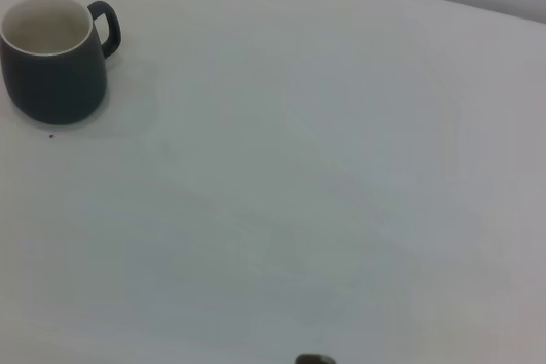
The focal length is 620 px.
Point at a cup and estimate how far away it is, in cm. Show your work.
Position in the image: (53, 52)
Edges: (0, 53), (104, 66)
Span in the image = √((104 − 0)² + (66 − 53)²) = 105 px
Actual span ≈ 9.2 cm
Distance = focal length × actual span ÷ span in the image = 620 × 9.2 ÷ 105 = 54.3 cm
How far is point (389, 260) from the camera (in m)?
0.539
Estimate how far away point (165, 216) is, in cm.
55.2
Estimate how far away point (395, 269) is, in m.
0.535
